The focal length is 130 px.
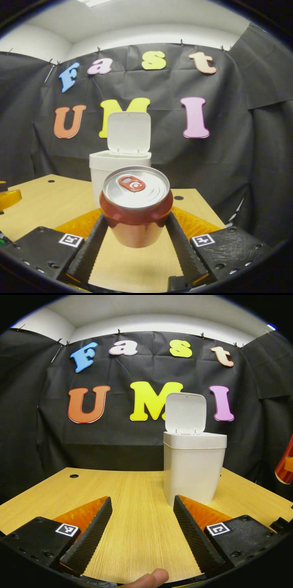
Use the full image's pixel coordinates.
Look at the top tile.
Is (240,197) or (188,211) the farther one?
(240,197)

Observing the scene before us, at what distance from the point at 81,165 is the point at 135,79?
32.67 inches

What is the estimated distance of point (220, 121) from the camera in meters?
0.730

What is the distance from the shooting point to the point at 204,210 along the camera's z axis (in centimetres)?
50.0

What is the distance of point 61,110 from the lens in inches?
34.96

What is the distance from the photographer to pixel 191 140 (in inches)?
29.94

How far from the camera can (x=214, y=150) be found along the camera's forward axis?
74.6cm

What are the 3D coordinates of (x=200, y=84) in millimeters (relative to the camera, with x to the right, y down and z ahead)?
(379, -481, 745)

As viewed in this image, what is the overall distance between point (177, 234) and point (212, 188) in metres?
0.828

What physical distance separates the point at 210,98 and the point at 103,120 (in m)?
0.747

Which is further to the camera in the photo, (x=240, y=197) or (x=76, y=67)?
(x=76, y=67)

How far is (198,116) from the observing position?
737 mm

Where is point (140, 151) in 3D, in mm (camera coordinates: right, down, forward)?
(-25, 25, 561)

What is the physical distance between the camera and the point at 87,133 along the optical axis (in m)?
0.868

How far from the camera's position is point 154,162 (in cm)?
80.6

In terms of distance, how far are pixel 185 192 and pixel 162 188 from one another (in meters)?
0.719

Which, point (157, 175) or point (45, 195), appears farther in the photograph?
point (45, 195)

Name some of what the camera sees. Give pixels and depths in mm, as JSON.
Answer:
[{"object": "bin", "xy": [98, 171], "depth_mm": 386}, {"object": "pop can", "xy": [136, 211], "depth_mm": 90}]
